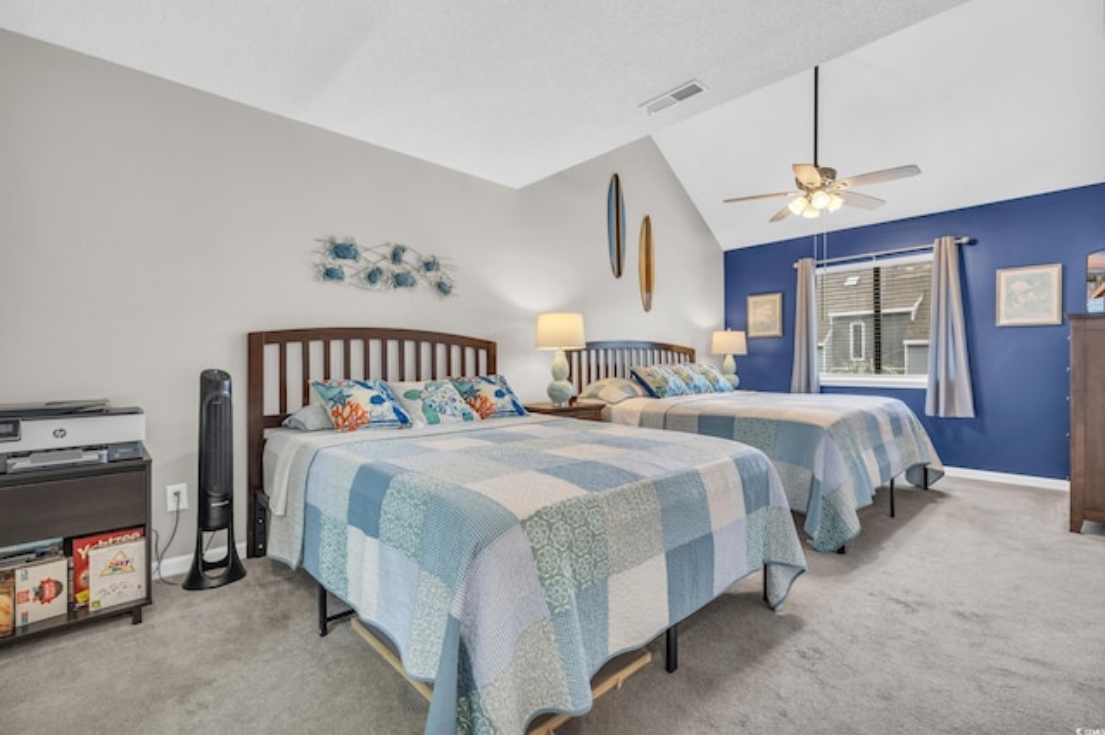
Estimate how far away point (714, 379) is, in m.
4.859
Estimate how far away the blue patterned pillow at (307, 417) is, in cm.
256.2
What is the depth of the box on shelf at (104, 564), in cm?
195.5
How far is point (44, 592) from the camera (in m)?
1.879
